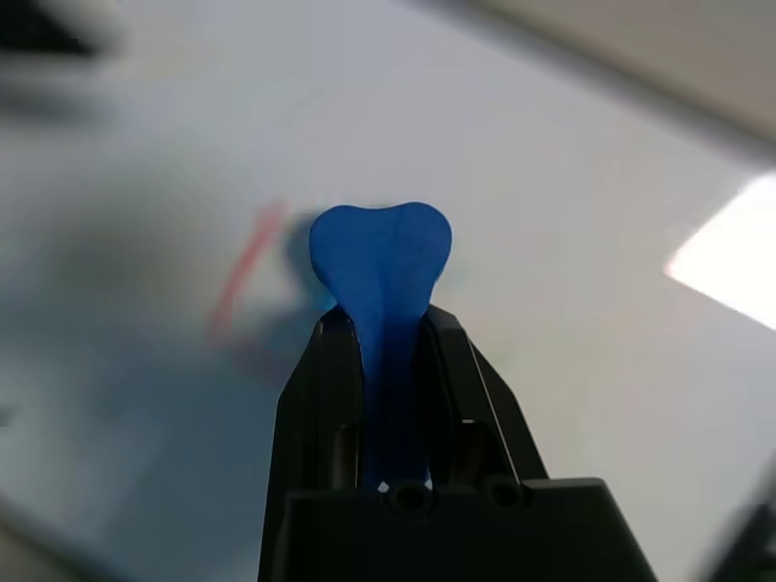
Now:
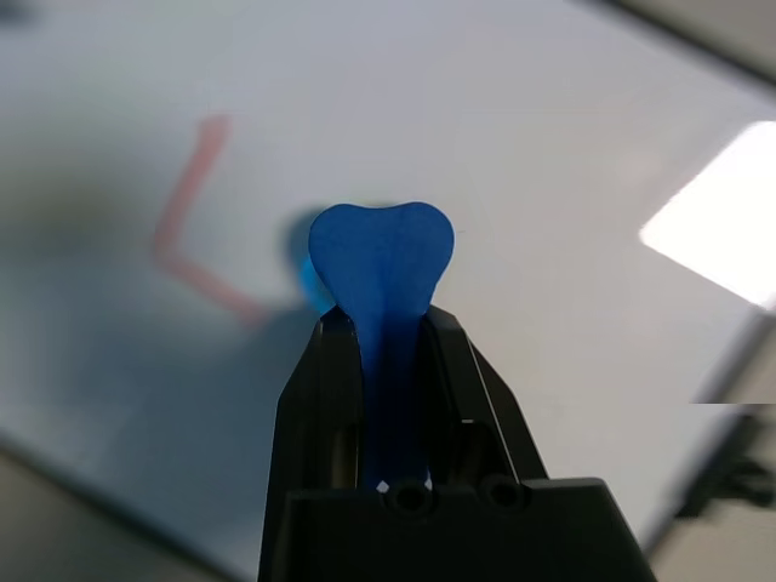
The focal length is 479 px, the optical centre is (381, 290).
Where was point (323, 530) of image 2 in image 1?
on the gripper
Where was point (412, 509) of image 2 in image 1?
on the gripper
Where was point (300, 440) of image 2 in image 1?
on the gripper
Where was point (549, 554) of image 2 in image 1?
on the gripper
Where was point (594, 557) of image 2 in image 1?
on the gripper
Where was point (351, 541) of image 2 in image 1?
on the gripper
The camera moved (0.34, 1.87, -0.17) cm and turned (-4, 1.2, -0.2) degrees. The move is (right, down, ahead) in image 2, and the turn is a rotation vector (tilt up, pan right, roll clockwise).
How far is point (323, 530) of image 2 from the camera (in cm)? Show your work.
In image 1: it moves with the camera, so can't triangulate
Depth by eye ≈ 6.2 cm
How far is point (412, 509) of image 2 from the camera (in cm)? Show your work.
In image 1: it moves with the camera, so can't triangulate
Depth by eye ≈ 6.8 cm
